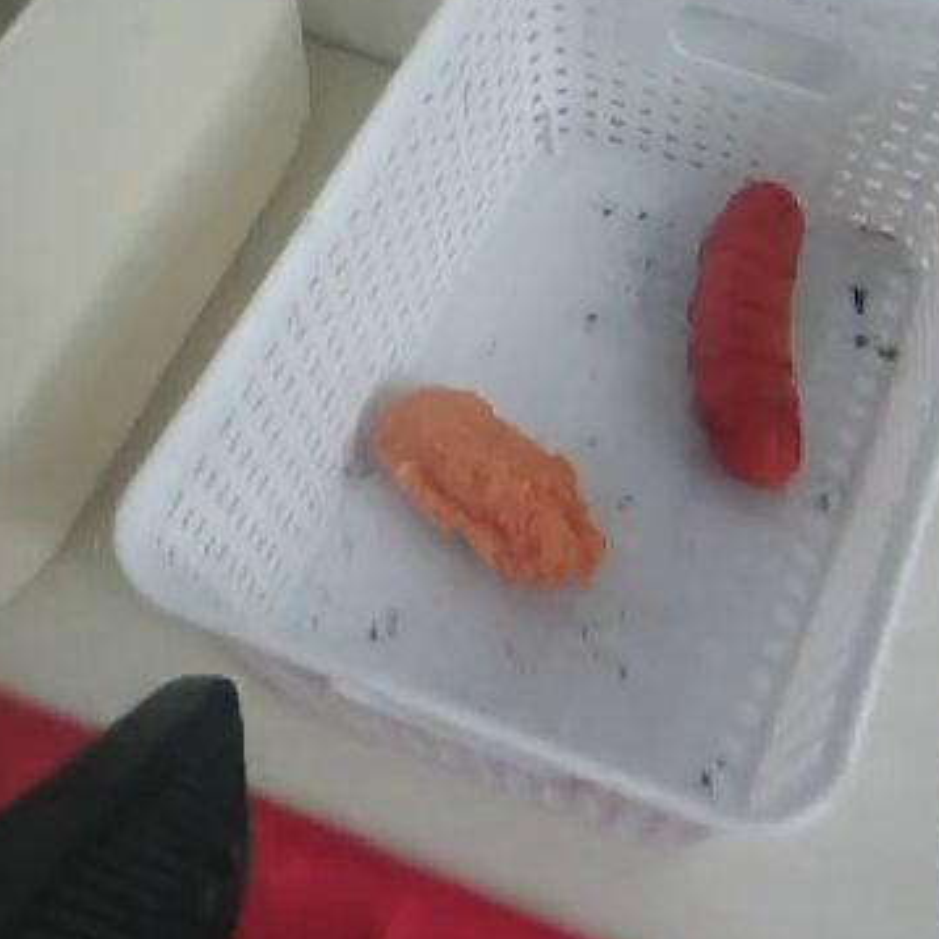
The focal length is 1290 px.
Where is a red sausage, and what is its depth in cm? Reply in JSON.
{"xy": [748, 255], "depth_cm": 35.9}
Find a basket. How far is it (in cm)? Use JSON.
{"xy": [620, 64], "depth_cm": 37.2}
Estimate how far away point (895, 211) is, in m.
0.376
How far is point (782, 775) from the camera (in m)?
0.267
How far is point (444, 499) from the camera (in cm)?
32.4
